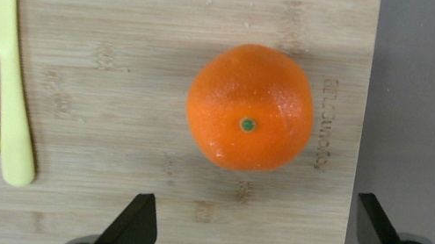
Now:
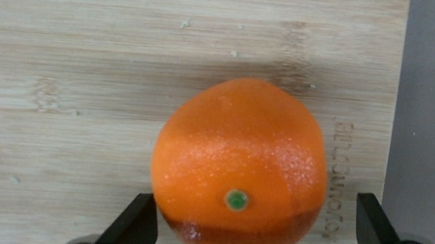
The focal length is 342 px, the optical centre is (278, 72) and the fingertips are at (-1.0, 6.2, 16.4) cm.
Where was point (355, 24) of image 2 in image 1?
[340, 2]
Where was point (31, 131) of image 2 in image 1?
[93, 84]
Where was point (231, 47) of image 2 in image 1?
[244, 20]
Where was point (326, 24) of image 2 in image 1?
[317, 2]
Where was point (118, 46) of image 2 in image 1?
[158, 19]
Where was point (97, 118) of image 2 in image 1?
[143, 75]
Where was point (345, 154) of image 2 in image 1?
[332, 104]
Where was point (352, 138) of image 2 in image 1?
[337, 91]
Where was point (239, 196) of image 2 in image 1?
[249, 122]
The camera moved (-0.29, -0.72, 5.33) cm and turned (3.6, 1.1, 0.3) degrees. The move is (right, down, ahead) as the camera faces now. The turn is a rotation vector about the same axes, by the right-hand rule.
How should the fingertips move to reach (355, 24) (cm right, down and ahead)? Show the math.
Same point in image 1: (340, 2)
Lens distortion: small
With the camera's turn undone = (340, 2) rotated by (-3.6, -1.1, -0.3) degrees = (332, 24)
Parallax in x = 332 - 355 = -23 px
Pixels from centre = 332 - 278 = 54 px
Depth = (focal length * move right - pixels from centre * move ahead) / parallax = (342 * (-0.29) - 54 * 5.33) / (-23) = (-99.18 - 287.82) / (-23) = -387 / (-23) = 16.8 cm
Right of the camera = (x - centre x) * depth / focal length = (355 - 278) * 16.8 / 342 = 3.8 cm
Down from the camera = (y - centre y) * depth / focal length = (24 - 72) * 16.8 / 342 = -2.4 cm
From the fingertips = (right, down, depth) - fingertips = (3.8, -2.4, 16.8) - (-1.0, 6.2, 16.4) = (4.8, -8.6, 0.4) cm
Between the fingers? no
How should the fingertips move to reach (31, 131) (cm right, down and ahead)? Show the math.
Same point in image 1: (93, 84)
Lens distortion: small
With the camera's turn undone = (93, 84) rotated by (-3.6, -1.1, -0.3) degrees = (84, 107)
Parallax in x = 84 - 31 = 53 px
Pixels from centre = 84 - 278 = -194 px
Depth = (focal length * move right - pixels from centre * move ahead) / parallax = (342 * (-0.29) - (-194) * 5.33) / 53 = (-99.18 - (-1034.02)) / 53 = 934.84 / 53 = 17.6 cm
Right of the camera ≈ -12.9 cm
Down from the camera ≈ 3.1 cm
From the fingertips = (right, down, depth) - fingertips = (-12.9, 3.1, 17.6) - (-1.0, 6.2, 16.4) = (-11.9, -3.1, 1.2) cm
Between the fingers? no
